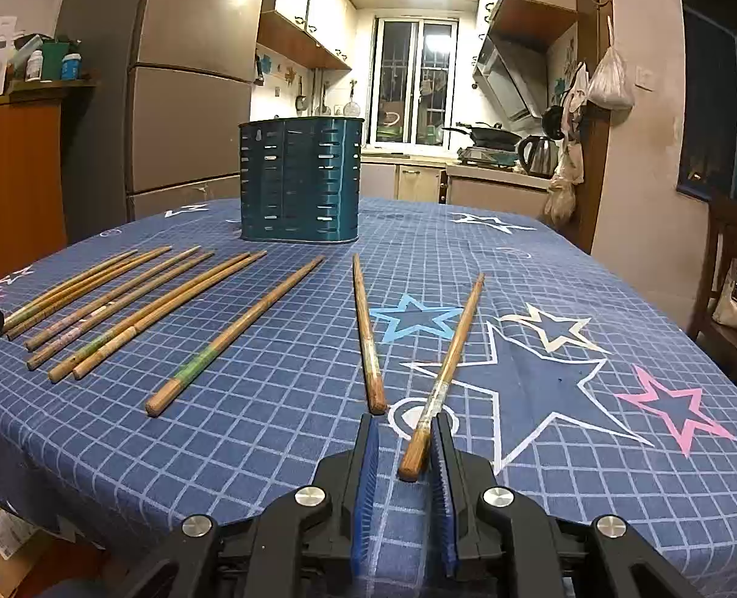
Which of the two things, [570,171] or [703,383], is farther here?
[570,171]

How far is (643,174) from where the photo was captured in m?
1.110

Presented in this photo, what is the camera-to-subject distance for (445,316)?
0.238 metres

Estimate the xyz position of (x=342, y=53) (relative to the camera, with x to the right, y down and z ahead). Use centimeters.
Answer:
(-26.7, -209.8, 270.9)

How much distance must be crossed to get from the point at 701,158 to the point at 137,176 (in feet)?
6.711

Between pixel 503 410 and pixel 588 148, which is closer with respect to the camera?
pixel 503 410

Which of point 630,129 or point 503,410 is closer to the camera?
point 503,410

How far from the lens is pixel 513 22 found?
1.500 m

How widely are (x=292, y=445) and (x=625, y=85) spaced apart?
5.013 ft

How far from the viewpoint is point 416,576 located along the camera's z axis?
0.079m

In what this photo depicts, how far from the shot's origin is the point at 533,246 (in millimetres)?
459

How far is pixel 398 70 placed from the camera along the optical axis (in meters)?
3.141

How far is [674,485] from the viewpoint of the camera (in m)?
0.095

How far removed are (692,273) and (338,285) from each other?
1695mm

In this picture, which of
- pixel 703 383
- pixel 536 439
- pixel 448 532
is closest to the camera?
pixel 448 532

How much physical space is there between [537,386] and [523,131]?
8.599ft

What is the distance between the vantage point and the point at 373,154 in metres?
3.128

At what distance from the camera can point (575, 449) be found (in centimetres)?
12.2

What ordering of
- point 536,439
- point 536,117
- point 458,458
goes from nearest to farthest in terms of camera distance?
point 458,458 < point 536,439 < point 536,117

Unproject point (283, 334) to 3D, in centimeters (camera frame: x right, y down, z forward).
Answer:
(-4.9, 2.0, 21.1)

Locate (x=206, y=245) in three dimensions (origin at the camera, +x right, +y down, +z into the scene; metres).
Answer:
(-0.193, -0.065, 0.415)

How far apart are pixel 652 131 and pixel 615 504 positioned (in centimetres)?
156.0

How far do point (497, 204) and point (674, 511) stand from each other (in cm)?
161.1
